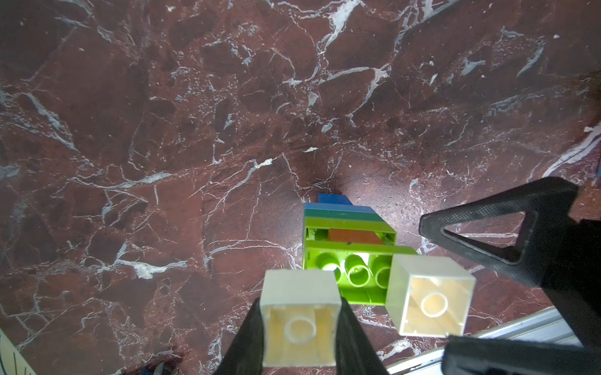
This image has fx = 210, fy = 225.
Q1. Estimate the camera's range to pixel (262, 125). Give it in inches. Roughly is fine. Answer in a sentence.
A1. The depth of pixel (262, 125) is 9 inches.

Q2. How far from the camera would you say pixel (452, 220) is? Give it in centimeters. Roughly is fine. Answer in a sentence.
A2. Pixel (452, 220) is at a depth of 14 centimeters.

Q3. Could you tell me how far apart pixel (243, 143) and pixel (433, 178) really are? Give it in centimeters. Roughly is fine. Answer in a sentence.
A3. The estimated distance from pixel (433, 178) to pixel (243, 143) is 22 centimeters.

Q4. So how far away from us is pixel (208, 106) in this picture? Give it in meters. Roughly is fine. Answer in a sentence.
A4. Pixel (208, 106) sits 0.22 meters from the camera.

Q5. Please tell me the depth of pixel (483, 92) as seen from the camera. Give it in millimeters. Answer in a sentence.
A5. In this image, the depth of pixel (483, 92) is roughly 221 millimeters.

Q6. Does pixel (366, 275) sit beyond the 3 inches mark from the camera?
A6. Yes.

